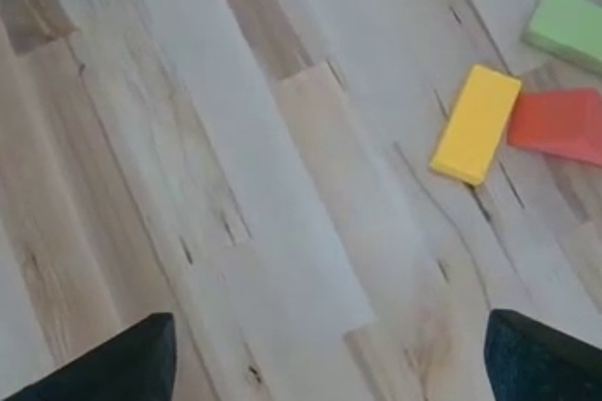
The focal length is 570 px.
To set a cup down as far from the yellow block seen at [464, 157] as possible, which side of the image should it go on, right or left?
Left
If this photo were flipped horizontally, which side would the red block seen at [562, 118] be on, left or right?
Left
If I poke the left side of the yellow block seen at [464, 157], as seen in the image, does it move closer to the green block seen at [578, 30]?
Yes
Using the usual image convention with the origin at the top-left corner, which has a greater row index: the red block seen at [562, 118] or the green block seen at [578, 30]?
The red block
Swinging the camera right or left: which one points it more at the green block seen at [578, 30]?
Right
